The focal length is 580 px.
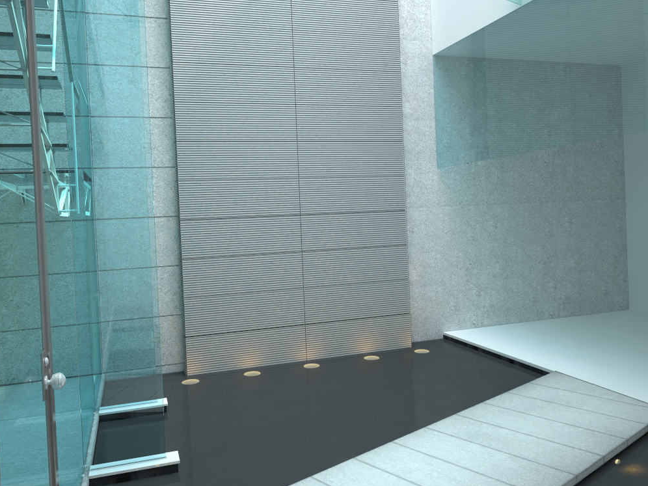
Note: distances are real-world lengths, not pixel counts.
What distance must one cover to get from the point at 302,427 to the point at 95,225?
5.39 ft

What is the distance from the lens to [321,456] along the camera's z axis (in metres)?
2.99

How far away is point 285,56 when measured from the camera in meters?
4.79

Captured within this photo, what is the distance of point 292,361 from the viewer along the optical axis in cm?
489

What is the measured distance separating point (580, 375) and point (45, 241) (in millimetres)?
3527

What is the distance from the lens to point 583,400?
3.48 metres

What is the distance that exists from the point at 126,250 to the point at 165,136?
6.86 ft

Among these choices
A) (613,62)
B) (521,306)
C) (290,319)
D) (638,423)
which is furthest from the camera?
(521,306)

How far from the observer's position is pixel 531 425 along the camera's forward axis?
123 inches

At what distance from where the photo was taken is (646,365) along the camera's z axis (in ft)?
13.6

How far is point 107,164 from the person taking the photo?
2.77 metres

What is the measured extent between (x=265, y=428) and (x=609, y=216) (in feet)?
15.1

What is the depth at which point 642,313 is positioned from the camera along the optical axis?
6060 millimetres

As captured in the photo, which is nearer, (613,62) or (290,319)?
(613,62)

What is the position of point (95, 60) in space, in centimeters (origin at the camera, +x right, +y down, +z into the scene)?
(-110, -87, 274)

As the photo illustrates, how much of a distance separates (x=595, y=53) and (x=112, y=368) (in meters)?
3.34

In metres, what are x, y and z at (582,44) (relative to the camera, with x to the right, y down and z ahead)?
(1.66, -1.27, 3.66)

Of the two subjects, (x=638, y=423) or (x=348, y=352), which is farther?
(x=348, y=352)

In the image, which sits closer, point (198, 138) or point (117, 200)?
point (117, 200)

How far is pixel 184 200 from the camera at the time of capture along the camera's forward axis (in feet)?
15.0

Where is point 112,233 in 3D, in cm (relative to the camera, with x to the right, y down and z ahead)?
(-102, -5, 279)

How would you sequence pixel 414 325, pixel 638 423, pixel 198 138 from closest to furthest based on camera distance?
pixel 638 423
pixel 198 138
pixel 414 325

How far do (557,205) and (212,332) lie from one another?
12.2 ft
